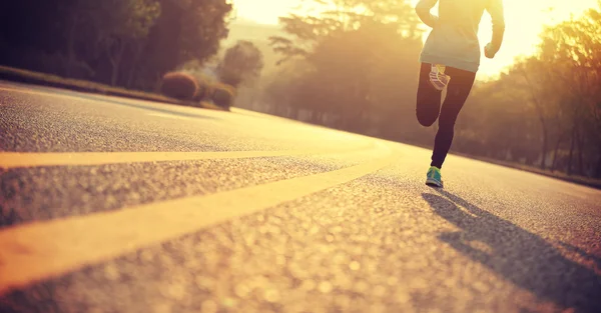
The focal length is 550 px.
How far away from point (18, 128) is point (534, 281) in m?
3.33

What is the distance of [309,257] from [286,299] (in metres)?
0.43

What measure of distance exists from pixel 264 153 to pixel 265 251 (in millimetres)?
3583

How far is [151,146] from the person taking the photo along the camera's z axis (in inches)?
167

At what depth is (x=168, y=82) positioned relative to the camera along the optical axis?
94.6ft

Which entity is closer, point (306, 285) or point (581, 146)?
point (306, 285)

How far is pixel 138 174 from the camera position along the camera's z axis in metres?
2.72

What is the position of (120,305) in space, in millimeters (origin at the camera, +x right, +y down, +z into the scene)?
(-351, 291, 1076)

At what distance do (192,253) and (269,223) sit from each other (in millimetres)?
622

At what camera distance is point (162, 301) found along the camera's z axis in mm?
1139

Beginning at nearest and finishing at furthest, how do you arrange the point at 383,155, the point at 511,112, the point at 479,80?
the point at 383,155 → the point at 511,112 → the point at 479,80

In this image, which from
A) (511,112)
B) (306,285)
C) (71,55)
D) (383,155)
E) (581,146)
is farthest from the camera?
(511,112)

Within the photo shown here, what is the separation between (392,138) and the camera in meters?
47.1

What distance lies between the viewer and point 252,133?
29.5ft

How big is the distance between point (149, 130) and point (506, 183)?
5745 mm

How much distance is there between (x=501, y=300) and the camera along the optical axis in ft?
5.20

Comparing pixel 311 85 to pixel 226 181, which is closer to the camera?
pixel 226 181

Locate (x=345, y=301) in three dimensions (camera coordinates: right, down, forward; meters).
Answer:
(0.11, 0.35, 1.35)

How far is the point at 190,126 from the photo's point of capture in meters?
8.04

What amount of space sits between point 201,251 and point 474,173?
8.94 metres

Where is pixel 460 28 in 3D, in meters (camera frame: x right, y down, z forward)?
(1.53, -1.23, 5.27)

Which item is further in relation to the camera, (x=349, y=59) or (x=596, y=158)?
(x=349, y=59)

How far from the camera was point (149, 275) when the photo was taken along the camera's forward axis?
50.1 inches
